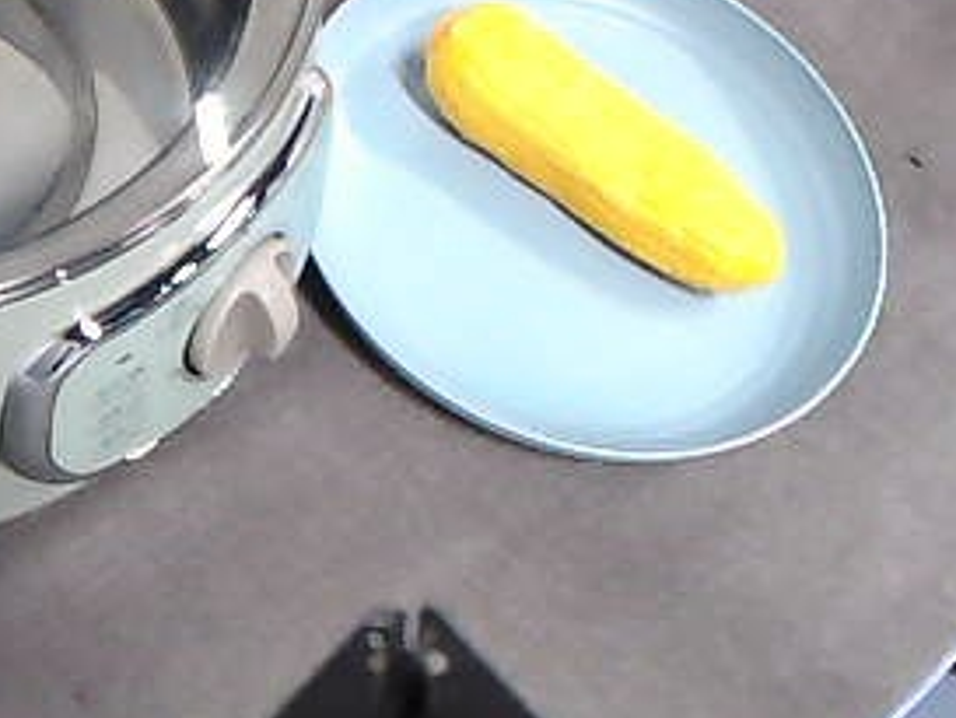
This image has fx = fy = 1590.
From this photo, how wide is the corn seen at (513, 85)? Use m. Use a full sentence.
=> The corn seen at (513, 85) measures 0.044 m across.
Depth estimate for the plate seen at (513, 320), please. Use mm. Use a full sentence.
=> The plate seen at (513, 320) has a depth from the camera of 497 mm.
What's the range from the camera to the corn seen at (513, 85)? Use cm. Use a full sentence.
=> Along the camera's viewing axis, the corn seen at (513, 85) is 50.7 cm out.
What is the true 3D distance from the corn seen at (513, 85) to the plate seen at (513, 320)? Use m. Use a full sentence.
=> The direct distance between the corn seen at (513, 85) and the plate seen at (513, 320) works out to 0.076 m.
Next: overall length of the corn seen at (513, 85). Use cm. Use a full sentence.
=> Taking its longest dimension, the corn seen at (513, 85) measures about 13.4 cm.
